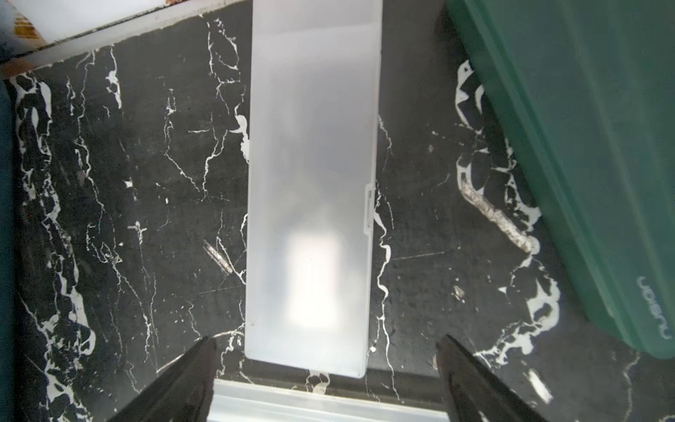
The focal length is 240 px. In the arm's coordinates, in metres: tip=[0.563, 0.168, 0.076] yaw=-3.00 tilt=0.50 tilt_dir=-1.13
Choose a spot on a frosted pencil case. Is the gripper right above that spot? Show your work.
Frosted pencil case: pixel (310, 183)
Where the gripper would land: (343, 299)
Gap right in the picture ~ -0.022 m
Gap up in the picture ~ 0.069 m
Picture right, in the arm's axes = (cos(yaw), sin(yaw)) = (cos(-3.00), sin(-3.00)) = (-0.990, -0.141)
Picture up, in the arm's axes = (-sin(yaw), cos(yaw)) = (0.141, -0.990)
Move = gap right * picture right + gap up * picture up = -0.022 * (-0.990, -0.141) + 0.069 * (0.141, -0.990) = (0.032, -0.065) m
Target = tip + move = (0.563, 0.168) + (0.032, -0.065) = (0.595, 0.103) m
Length of the move = sqrt(0.032**2 + (-0.065)**2) = 0.072 m
Lined up (within 0.02 m)? 0.072 >= 0.02, so no
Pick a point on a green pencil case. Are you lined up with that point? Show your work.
Green pencil case: pixel (584, 146)
Where the gripper would land: (343, 299)
Gap right in the picture ~ 0.116 m
Gap up in the picture ~ 0.081 m
Picture right, in the arm's axes = (cos(yaw), sin(yaw)) = (cos(-3.00), sin(-3.00)) = (-0.990, -0.141)
Picture up, in the arm's axes = (-sin(yaw), cos(yaw)) = (0.141, -0.990)
Move = gap right * picture right + gap up * picture up = 0.116 * (-0.990, -0.141) + 0.081 * (0.141, -0.990) = (-0.103, -0.097) m
Target = tip + move = (0.563, 0.168) + (-0.103, -0.097) = (0.460, 0.071) m
Length of the move = sqrt((-0.103)**2 + (-0.097)**2) = 0.141 m
Lined up (within 0.02 m)? 0.141 >= 0.02, so no
